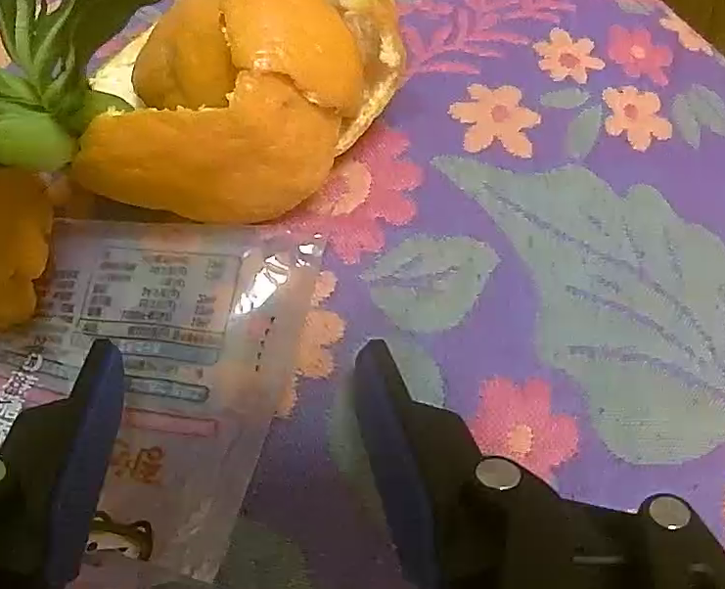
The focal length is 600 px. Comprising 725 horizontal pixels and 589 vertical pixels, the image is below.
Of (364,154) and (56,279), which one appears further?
(364,154)

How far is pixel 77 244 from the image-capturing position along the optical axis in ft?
0.54

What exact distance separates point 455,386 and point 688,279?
0.239ft

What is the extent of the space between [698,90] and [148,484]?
0.700 feet

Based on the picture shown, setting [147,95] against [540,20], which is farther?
[540,20]

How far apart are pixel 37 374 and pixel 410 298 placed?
0.325 feet

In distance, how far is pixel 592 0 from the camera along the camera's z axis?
0.21 meters

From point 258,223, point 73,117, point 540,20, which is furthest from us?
point 540,20

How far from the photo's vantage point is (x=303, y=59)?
0.445 ft

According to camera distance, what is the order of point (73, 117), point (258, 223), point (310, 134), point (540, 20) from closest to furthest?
point (73, 117) < point (310, 134) < point (258, 223) < point (540, 20)

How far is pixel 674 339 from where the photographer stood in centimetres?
14.1

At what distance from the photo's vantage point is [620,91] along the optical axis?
0.19 m

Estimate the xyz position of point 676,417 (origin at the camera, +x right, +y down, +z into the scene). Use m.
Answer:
(0.077, 0.031, 0.131)

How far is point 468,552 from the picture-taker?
0.249ft

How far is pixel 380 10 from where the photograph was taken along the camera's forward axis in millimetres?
148

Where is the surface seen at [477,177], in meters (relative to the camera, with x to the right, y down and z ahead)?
(0.034, -0.033, 0.171)

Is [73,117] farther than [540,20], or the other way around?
[540,20]

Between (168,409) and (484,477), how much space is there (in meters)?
0.08

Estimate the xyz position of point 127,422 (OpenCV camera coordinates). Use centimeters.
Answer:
(-5.5, 3.2, 13.6)

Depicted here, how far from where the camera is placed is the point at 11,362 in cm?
14.4

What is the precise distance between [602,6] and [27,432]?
9.51 inches

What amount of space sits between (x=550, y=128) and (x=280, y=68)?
0.301ft

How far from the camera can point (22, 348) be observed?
146 millimetres
